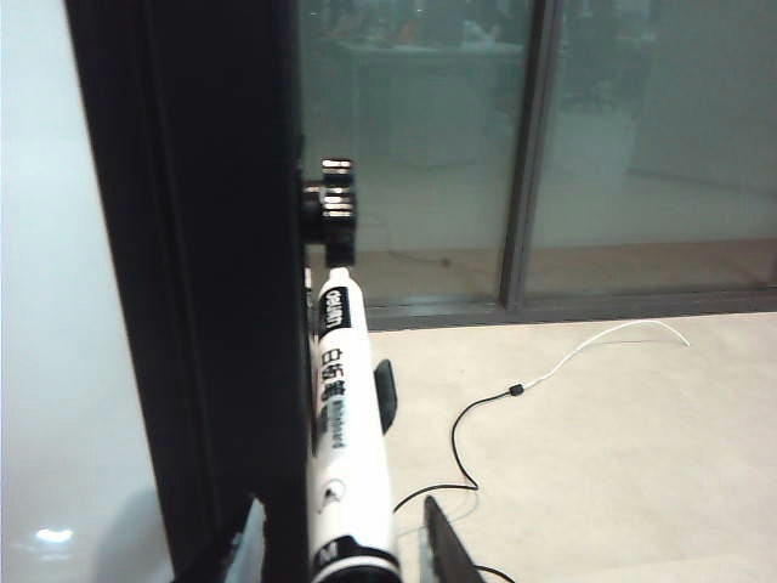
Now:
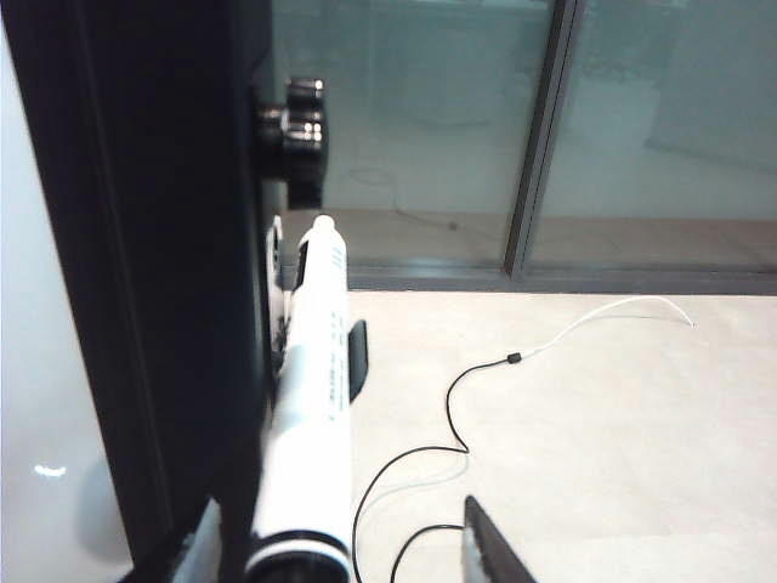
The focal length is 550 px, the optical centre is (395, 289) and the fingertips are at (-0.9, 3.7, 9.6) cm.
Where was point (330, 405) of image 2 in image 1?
[367, 438]
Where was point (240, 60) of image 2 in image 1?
[290, 149]
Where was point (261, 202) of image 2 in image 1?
[304, 263]
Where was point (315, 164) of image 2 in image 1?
[349, 229]
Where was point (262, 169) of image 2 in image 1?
[305, 235]
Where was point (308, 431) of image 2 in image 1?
[353, 462]
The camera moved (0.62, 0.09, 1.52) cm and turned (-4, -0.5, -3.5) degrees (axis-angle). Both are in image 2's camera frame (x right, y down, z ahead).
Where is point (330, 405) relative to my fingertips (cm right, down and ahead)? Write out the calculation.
In image 1: (367, 438)
Lens distortion: small
Without the rotation = (367, 438) rotated by (4, 0.5, 3.5) degrees = (364, 396)
Parallax in x = 364 − 330 = 34 px
Pixels from centre = 364 − 395 = -31 px
Depth = (focal length × move right − pixels from centre × move ahead) / parallax = (550 × 0.62 − (-31) × 1.52) / 34 = (341 − (-47.12)) / 34 = 388.12 / 34 = 11.4 cm
Right of the camera = (x − centre x) × depth / focal length = (330 − 395) × 11.4 / 550 = -1.3 cm
Down from the camera = (y − centre y) × depth / focal length = (405 − 289) × 11.4 / 550 = 2.4 cm
From the fingertips = (right, down, depth) − fingertips = (-1.3, 2.4, 11.4) − (-0.9, 3.7, 9.6) = (-0.4, -1.3, 1.8) cm
Between the fingers? no
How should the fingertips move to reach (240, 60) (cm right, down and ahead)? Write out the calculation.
In image 1: (290, 149)
Lens distortion: small
Without the rotation = (290, 149) rotated by (4, 0.5, 3.5) degrees = (303, 101)
Parallax in x = 303 − 240 = 63 px
Pixels from centre = 303 − 395 = -92 px
Depth = (focal length × move right − pixels from centre × move ahead) / parallax = (550 × 0.62 − (-92) × 1.52) / 63 = (341 − (-139.84)) / 63 = 480.84 / 63 = 7.6 cm
Right of the camera = (x − centre x) × depth / focal length = (240 − 395) × 7.6 / 550 = -2.1 cm
Down from the camera = (y − centre y) × depth / focal length = (60 − 289) × 7.6 / 550 = -3.2 cm
From the fingertips = (right, down, depth) − fingertips = (-2.1, -3.2, 7.6) − (-0.9, 3.7, 9.6) = (-1.2, -6.9, -2.0) cm
Between the fingers? no
